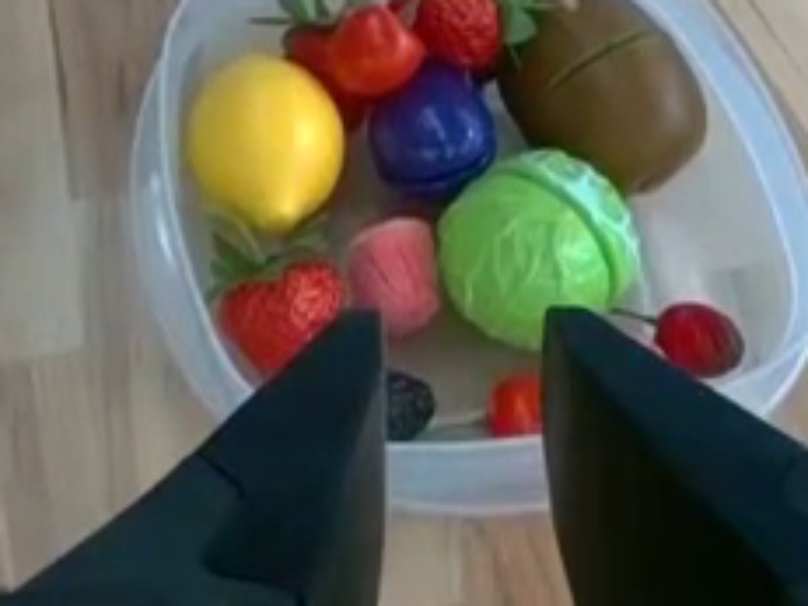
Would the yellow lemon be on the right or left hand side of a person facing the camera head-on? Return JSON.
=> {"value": "right"}
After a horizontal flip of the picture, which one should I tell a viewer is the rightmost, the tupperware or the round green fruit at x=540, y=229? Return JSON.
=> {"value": "the round green fruit"}
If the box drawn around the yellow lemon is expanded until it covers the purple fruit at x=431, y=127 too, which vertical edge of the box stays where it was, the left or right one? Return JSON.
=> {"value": "left"}
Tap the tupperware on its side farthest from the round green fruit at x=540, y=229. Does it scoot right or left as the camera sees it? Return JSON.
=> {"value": "left"}
